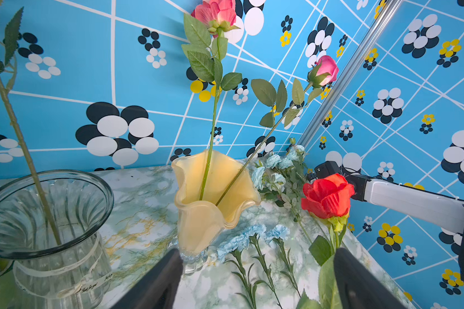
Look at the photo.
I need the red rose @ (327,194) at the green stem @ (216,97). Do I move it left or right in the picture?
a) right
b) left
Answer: b
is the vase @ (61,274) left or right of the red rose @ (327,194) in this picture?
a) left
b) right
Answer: a
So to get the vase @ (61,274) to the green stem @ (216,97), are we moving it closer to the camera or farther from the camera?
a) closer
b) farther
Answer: b
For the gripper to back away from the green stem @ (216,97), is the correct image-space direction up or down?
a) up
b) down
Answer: b
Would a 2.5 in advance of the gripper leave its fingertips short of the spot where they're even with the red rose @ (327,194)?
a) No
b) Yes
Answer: b
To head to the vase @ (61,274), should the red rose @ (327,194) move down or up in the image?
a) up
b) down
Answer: b
